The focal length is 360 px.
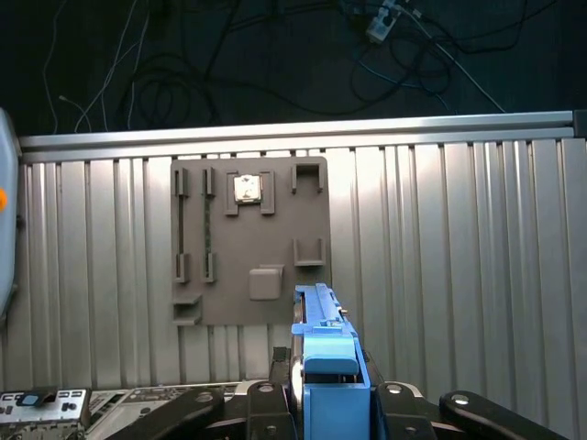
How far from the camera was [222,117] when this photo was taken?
1343mm

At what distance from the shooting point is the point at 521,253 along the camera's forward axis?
1.580 feet

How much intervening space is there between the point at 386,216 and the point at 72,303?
1.432 feet

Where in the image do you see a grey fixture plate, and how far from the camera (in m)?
(249, 240), 0.475 m

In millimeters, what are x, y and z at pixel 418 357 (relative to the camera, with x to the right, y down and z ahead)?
(165, 176, 476)

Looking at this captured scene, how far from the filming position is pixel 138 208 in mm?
486

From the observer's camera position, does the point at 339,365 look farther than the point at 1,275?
No

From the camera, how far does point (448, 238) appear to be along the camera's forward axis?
48.3cm

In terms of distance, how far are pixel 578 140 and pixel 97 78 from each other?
1486 mm

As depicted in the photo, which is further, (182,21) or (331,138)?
(182,21)

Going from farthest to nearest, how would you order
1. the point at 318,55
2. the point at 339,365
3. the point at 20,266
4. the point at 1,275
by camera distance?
the point at 318,55, the point at 20,266, the point at 1,275, the point at 339,365

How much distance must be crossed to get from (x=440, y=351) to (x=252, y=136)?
38.0 cm

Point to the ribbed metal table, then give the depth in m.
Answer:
(440, 238), 0.483 m

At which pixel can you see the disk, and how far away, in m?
(321, 352), 0.119 m

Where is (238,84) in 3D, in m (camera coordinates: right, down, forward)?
(-0.206, -0.521, 1.345)

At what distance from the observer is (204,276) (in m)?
0.460

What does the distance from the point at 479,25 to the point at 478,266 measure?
4.159 feet

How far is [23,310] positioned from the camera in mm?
482

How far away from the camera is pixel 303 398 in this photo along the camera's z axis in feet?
0.371

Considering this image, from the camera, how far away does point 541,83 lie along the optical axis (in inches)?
52.81
